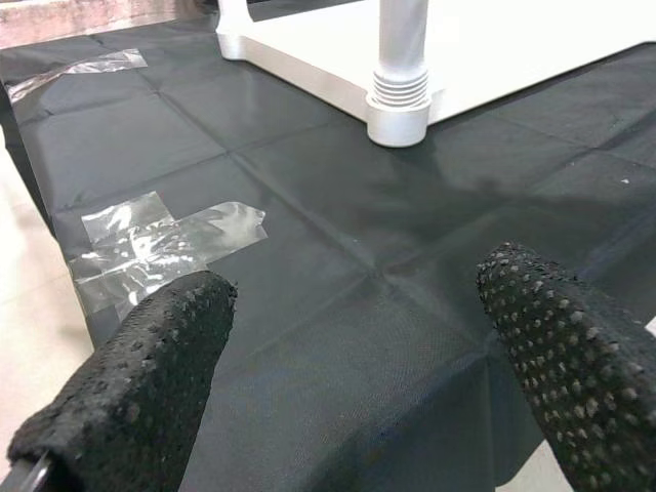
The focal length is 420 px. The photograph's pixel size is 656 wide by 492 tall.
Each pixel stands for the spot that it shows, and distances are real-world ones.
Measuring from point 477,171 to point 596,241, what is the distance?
97 mm

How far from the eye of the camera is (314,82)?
43.2 centimetres

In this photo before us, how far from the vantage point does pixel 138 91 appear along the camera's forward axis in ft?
1.623

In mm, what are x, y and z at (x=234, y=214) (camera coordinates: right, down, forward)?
(-69, -21, 302)

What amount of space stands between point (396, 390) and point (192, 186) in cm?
23.0

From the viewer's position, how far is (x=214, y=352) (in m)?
0.089

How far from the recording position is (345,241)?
0.275 m

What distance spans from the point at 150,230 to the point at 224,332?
223 mm

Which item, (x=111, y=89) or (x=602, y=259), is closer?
(x=602, y=259)

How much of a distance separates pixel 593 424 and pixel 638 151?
14.08 inches

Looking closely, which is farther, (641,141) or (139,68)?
(139,68)

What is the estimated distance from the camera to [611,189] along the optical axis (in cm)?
29.9

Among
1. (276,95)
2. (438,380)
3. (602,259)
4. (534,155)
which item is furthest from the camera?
(276,95)

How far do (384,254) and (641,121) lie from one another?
0.951 feet

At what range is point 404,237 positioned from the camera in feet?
0.897

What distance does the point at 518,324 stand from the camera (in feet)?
0.281

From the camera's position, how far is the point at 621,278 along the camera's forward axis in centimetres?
24.8

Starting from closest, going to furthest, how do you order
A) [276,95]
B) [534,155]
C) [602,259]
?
1. [602,259]
2. [534,155]
3. [276,95]

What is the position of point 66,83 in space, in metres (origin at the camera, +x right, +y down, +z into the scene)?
(-0.332, -0.202, 0.523)

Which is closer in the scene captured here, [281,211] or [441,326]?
[441,326]

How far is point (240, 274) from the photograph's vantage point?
0.851 ft

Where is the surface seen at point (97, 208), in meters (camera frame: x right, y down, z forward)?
(-0.175, -0.027, 0.314)

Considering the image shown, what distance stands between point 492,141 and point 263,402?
0.922 ft
